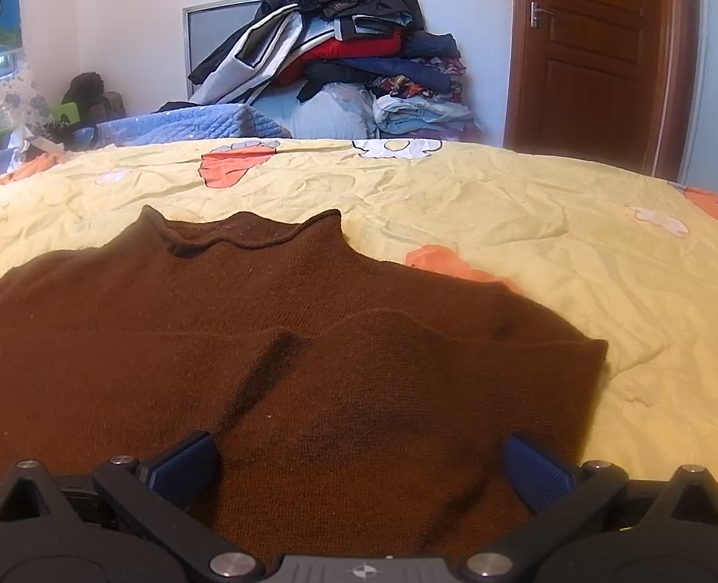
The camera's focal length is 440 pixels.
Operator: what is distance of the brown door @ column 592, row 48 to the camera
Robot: Roughly 1.811 metres
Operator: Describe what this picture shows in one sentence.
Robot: A brown knit garment lies partly folded on a yellow patterned bedspread in front of a gripper, with a pile of clothes and a brown door in the background.
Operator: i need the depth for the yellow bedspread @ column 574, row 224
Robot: Roughly 0.315 metres
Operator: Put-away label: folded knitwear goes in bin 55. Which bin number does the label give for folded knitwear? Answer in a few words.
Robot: Bin 55
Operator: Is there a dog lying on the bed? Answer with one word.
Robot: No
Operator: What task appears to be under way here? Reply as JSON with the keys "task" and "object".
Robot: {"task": "folding clothes", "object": "brown sweater"}
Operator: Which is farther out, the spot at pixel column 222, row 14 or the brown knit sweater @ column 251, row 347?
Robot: The spot at pixel column 222, row 14
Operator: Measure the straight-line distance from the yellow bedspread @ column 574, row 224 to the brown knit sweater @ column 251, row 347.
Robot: Roughly 0.267 metres
